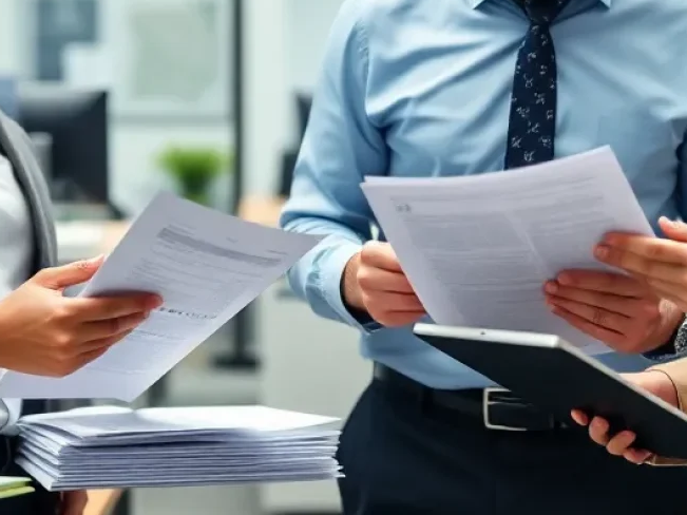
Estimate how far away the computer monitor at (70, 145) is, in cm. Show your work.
Edges: (62, 87), (62, 201)
Real span ≈ 34.8 cm
Span in pixels = 201 − 87 = 114 px
Focal length ≈ 1460 px
Distance = focal length × real span / span in pixels = 1460 × 34.8 / 114 = 445.7 cm
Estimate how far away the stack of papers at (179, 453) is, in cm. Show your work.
Edges: (17, 449), (337, 447)
Real span ≈ 33.2 cm
Span in pixels = √((337 − 17)² + (449 − 447)²) = 320 px
Distance = focal length × real span / span in pixels = 1460 × 33.2 / 320 = 151.5 cm
